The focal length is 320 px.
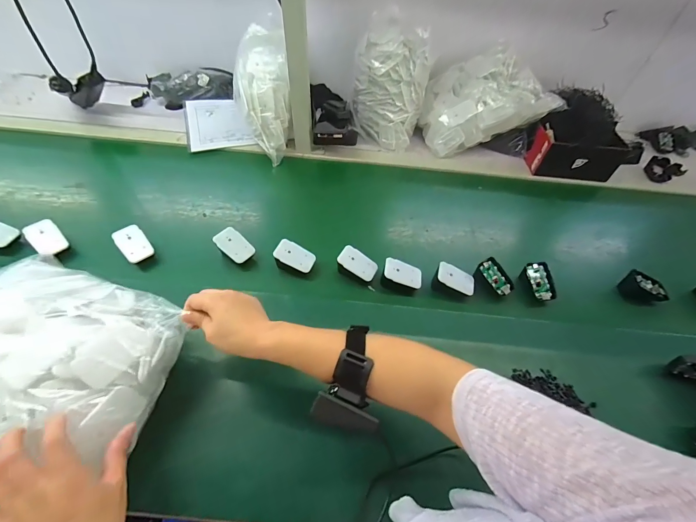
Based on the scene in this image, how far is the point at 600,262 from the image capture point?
66.7 centimetres

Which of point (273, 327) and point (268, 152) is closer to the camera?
point (273, 327)

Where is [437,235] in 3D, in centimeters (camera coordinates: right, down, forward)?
(18.2, -5.1, 64.6)

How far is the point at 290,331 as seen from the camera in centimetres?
33.7

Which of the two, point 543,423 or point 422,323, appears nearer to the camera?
point 543,423

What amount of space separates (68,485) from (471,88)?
0.912 m

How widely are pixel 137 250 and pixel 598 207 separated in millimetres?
988

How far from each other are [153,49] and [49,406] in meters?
0.972

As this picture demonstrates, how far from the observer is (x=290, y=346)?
33.3 cm

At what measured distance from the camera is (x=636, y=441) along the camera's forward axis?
20.0 cm

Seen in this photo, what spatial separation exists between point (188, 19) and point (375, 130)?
0.632 m

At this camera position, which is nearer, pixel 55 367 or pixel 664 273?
pixel 55 367

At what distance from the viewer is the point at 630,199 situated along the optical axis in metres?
0.728

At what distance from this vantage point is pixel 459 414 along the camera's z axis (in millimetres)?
274

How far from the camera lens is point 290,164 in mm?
772

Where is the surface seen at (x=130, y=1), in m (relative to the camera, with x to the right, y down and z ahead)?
(-0.562, -0.669, 0.814)

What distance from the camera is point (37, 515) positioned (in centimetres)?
25.4

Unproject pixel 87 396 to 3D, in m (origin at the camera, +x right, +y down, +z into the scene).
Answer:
(-0.274, 0.143, 0.331)

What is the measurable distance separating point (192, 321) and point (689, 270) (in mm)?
1128

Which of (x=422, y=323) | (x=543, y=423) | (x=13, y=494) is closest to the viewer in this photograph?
(x=543, y=423)

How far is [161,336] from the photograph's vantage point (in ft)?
1.247

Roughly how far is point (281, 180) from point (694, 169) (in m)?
1.112

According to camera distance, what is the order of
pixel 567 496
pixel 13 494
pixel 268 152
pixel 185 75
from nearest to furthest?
1. pixel 567 496
2. pixel 13 494
3. pixel 268 152
4. pixel 185 75
